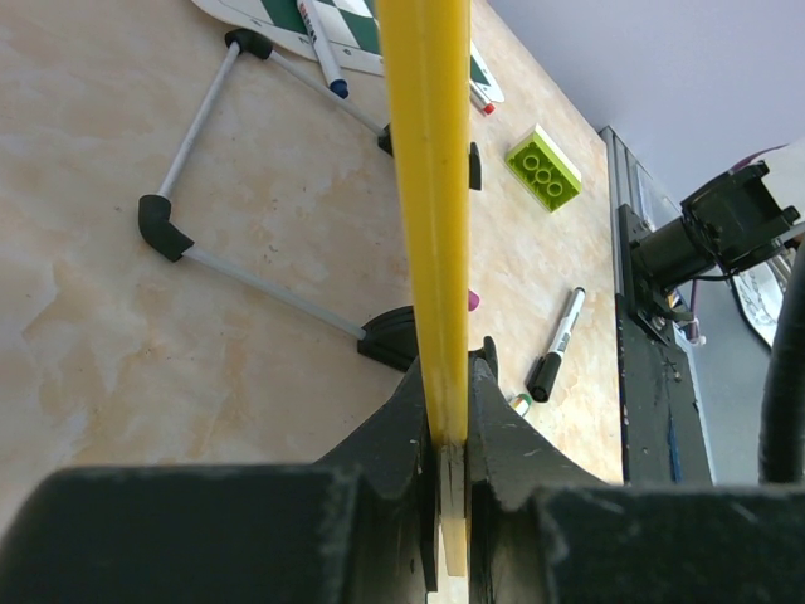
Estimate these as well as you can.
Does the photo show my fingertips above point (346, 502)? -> Yes.
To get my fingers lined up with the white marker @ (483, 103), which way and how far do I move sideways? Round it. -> The horizontal offset in the image from the tool tip to the white marker @ (483, 103) is 3 cm to the right.
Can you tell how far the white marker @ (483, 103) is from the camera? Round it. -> By my estimate, the white marker @ (483, 103) is 48 cm from the camera.
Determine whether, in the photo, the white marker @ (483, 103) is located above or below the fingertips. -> The white marker @ (483, 103) appears above the fingertips in the photo.
